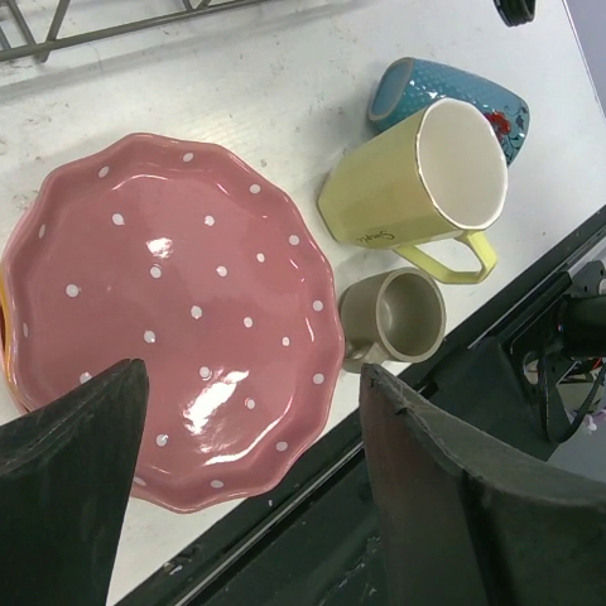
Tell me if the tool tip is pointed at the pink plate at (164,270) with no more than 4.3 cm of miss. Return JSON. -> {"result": false}
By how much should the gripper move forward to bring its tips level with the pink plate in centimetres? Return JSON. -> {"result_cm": 12.0}
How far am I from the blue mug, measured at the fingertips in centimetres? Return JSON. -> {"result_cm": 32.7}
